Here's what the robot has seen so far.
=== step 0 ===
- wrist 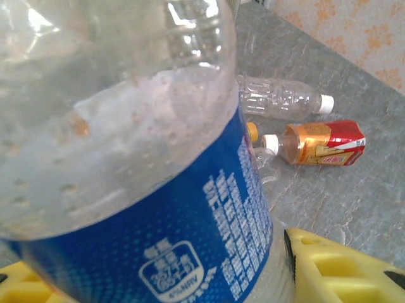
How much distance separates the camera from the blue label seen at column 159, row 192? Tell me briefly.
Roughly 47 millimetres.
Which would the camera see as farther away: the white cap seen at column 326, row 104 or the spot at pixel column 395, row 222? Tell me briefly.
Looks like the white cap seen at column 326, row 104.
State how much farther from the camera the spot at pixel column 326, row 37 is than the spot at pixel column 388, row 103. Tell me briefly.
by 159 millimetres
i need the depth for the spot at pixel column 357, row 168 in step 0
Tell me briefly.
369 millimetres from the camera.
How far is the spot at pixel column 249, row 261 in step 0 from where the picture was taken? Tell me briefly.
Around 62 millimetres.
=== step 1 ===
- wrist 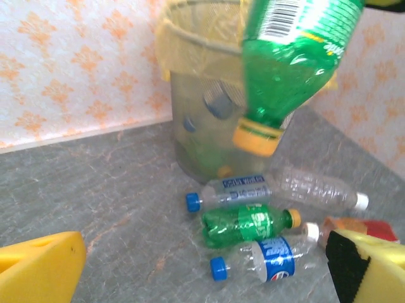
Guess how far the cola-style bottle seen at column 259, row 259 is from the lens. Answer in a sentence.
It's about 341 millimetres away.
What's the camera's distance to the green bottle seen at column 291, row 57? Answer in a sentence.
Its depth is about 132 millimetres.
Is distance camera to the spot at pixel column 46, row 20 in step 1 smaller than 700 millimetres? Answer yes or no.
Yes.
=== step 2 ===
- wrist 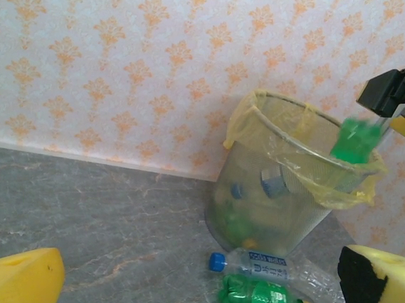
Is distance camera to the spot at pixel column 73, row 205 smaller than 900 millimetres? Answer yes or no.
Yes.
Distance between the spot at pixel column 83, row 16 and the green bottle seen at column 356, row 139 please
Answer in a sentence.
It's about 520 millimetres.
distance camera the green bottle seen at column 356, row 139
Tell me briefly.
About 437 millimetres from the camera.
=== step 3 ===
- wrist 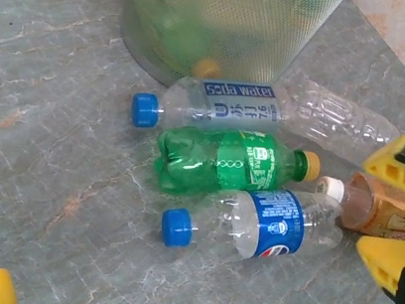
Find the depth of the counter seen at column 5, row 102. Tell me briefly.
Looks like 356 millimetres.
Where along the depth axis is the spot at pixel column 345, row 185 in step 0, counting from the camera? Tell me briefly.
351 millimetres.
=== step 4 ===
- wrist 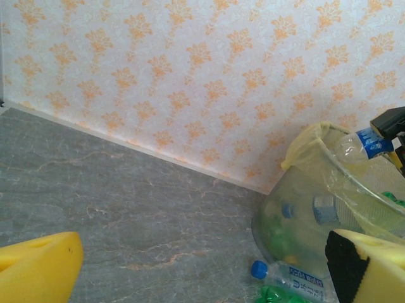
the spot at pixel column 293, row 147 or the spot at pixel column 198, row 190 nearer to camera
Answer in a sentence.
The spot at pixel column 293, row 147 is closer to the camera.
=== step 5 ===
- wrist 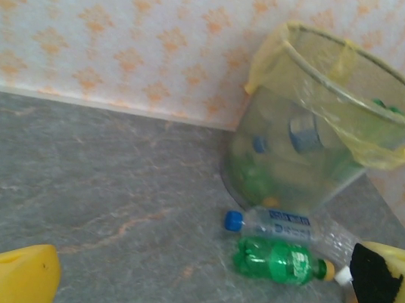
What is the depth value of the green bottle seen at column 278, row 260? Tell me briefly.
433 millimetres, roughly.
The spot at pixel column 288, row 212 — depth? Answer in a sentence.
The spot at pixel column 288, row 212 sits about 509 millimetres away.
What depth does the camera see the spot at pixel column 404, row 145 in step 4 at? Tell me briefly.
373 millimetres or so.
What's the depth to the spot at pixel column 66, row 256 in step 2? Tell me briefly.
About 433 millimetres.
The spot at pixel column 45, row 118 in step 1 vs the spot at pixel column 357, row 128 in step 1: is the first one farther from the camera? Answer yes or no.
No.
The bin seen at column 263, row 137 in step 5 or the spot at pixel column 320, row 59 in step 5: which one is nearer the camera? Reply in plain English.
Should be the bin seen at column 263, row 137 in step 5.
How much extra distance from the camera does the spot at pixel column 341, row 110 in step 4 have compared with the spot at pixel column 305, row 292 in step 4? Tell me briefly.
166 millimetres more distance.
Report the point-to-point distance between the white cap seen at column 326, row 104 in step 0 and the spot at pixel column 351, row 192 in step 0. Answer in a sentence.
I get 138 millimetres.
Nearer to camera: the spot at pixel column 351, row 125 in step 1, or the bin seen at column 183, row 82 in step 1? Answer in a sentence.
The bin seen at column 183, row 82 in step 1 is nearer the lens.
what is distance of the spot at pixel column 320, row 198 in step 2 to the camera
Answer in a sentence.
It's 434 millimetres away.
